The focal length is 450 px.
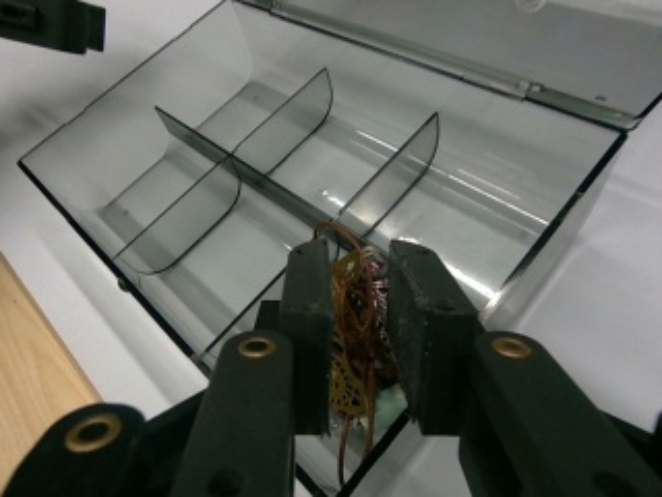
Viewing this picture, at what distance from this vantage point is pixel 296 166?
20.4cm

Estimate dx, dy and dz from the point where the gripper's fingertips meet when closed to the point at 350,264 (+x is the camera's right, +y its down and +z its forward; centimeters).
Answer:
(-0.1, -0.2, 0.6)

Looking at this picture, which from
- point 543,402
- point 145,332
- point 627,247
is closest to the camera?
point 543,402

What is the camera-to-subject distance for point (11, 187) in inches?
9.67

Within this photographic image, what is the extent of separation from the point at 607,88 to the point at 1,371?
300 mm

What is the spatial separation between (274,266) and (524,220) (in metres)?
0.095

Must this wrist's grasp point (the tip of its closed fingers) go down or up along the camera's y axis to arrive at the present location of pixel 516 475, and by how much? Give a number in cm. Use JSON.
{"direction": "down", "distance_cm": 2.3}

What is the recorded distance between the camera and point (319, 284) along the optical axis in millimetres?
80

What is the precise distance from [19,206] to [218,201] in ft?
0.421

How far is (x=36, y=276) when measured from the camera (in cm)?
20.6

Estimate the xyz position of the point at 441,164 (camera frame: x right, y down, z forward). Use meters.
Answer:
(0.045, -0.034, 0.186)

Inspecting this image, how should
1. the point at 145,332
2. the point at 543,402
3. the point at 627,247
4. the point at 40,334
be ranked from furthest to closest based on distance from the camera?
the point at 40,334
the point at 145,332
the point at 627,247
the point at 543,402

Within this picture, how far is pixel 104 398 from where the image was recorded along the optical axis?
6.50 inches

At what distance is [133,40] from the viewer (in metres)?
0.301

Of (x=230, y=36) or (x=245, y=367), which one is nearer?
(x=245, y=367)

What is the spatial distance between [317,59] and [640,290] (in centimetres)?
15.3

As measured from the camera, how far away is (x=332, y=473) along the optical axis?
0.133 meters

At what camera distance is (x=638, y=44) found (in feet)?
0.654

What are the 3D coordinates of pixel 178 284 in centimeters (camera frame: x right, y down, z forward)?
(-6.2, 1.5, 18.3)

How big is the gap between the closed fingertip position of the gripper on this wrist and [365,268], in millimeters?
3

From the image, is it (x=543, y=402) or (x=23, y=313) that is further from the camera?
(x=23, y=313)

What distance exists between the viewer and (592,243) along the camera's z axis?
0.513 ft

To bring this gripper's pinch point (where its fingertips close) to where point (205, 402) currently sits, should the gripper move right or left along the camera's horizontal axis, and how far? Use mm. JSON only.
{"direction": "left", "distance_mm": 21}

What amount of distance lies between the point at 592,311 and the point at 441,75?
9.2cm

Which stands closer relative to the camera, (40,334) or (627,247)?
(627,247)

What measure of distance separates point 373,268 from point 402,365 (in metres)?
0.041

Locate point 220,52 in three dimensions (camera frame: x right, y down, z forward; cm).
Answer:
(-5.5, -9.7, 22.1)
